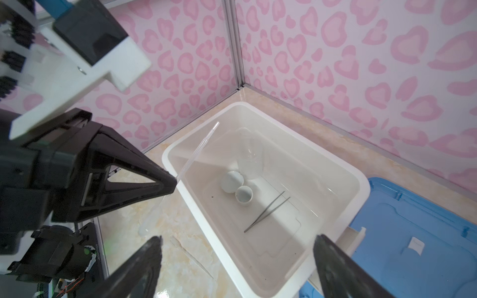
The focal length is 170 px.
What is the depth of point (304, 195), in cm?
39.5
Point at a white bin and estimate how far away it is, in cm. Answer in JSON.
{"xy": [265, 257], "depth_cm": 35.7}
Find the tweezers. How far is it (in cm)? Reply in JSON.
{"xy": [259, 219], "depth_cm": 40.6}
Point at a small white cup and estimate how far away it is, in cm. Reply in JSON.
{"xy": [244, 194], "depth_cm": 43.4}
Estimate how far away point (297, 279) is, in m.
0.193
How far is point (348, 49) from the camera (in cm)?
42.5
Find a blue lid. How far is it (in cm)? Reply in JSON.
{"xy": [396, 215], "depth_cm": 36.1}
